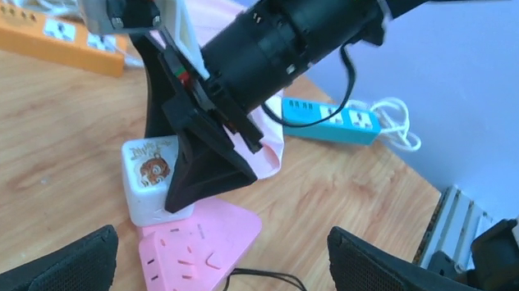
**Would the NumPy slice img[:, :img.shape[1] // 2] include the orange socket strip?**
yes

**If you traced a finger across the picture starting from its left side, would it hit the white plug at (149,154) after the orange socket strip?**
yes

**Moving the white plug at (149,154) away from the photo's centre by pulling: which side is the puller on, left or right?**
left

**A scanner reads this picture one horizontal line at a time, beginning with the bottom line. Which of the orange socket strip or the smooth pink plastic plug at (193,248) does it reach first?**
the smooth pink plastic plug

